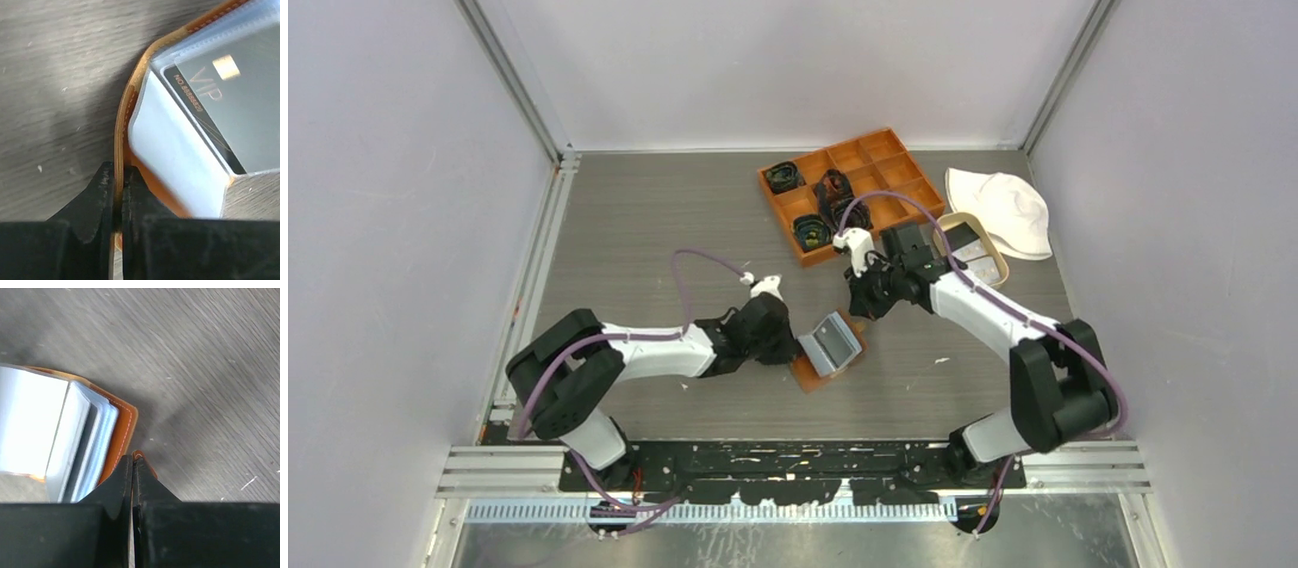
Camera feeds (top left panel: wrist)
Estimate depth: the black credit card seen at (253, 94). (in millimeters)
Approx. 147 mm.

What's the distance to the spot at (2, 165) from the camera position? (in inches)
Approx. 5.2 in.

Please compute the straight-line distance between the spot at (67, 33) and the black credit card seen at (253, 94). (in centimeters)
Approx. 8.6 cm.

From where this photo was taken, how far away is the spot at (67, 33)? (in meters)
Approx. 0.131 m.

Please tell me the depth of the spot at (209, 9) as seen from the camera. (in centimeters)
Approx. 16.5 cm.

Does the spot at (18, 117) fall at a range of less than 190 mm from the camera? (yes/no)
Yes.

